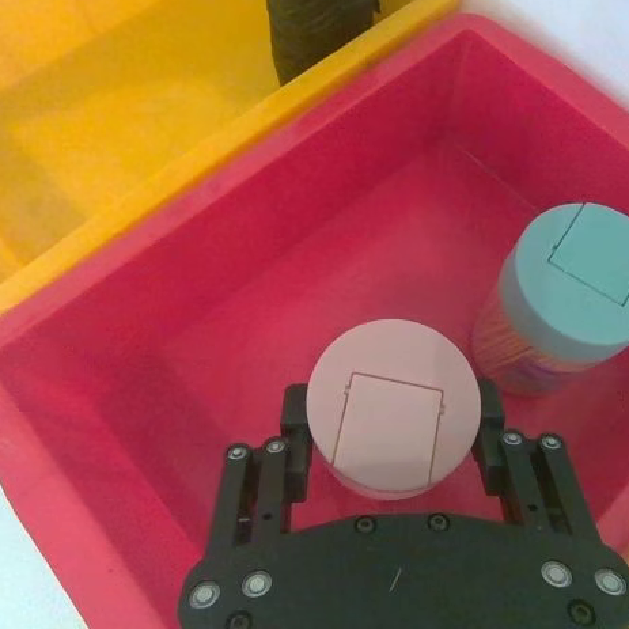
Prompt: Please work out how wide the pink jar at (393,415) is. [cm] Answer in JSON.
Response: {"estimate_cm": 4.9}

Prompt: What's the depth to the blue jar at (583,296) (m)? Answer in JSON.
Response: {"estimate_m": 0.162}

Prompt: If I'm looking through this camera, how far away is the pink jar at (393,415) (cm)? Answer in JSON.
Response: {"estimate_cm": 14.9}

